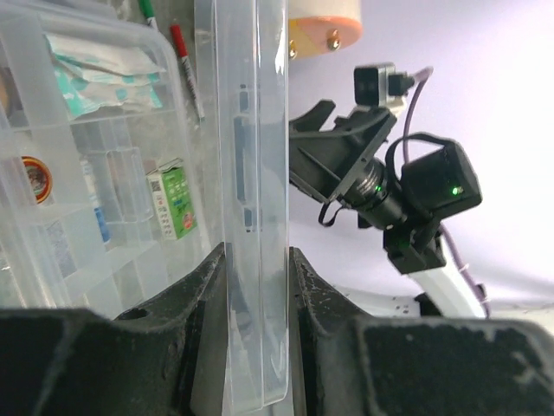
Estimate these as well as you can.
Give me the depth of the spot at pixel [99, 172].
8.3 inches
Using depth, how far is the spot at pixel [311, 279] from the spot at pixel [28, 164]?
6.2 inches
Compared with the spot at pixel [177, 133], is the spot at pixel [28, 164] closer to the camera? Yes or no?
yes
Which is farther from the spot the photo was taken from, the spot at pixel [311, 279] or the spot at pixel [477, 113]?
the spot at pixel [477, 113]
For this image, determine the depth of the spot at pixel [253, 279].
5.3 inches
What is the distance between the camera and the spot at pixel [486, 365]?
1.2 inches
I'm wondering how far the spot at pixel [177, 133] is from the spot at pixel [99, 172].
3.4 inches
